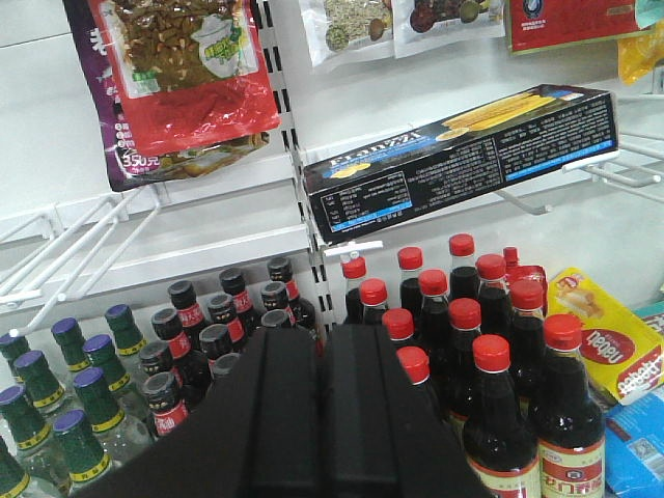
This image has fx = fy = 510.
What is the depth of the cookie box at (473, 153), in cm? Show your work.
Real span ≈ 19.8 cm
Edges: (310, 206), (614, 108)
Span in the image = √((614 - 310)² + (206 - 108)²) = 319 px
Distance = focal length · real span / span in the image = 510 · 19.8 / 319 = 31.7 cm
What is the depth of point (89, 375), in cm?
52.1
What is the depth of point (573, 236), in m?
0.759
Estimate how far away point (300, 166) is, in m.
0.633
